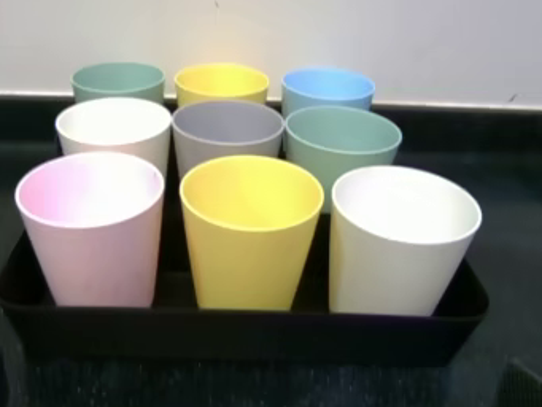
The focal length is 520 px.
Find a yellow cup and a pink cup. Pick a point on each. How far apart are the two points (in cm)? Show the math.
Yellow cup: at (251, 194), depth: about 30.1 cm
Pink cup: at (88, 194), depth: about 29.4 cm
Difference in the image plane: about 9.4 cm
Depth difference = 30.1 - 29.4 = 0.7 cm
Total distance = sqrt(difference in the image plane^2 + depth difference^2) = sqrt(9.4^2 + 0.7^2) = 9.4 cm
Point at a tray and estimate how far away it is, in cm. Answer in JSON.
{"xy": [169, 331], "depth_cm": 27.0}
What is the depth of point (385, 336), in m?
0.271
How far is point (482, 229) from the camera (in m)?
0.404
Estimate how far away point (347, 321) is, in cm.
26.4
